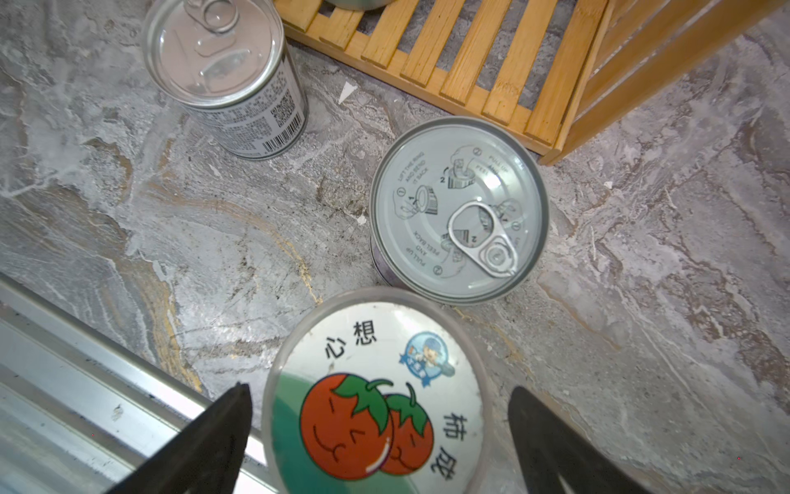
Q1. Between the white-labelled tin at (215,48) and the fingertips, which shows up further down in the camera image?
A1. the fingertips

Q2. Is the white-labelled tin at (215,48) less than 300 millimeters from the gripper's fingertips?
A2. yep

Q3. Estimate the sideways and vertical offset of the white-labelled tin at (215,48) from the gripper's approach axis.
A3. 91 millimeters to the left; 109 millimeters up

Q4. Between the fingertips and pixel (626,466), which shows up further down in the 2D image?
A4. pixel (626,466)

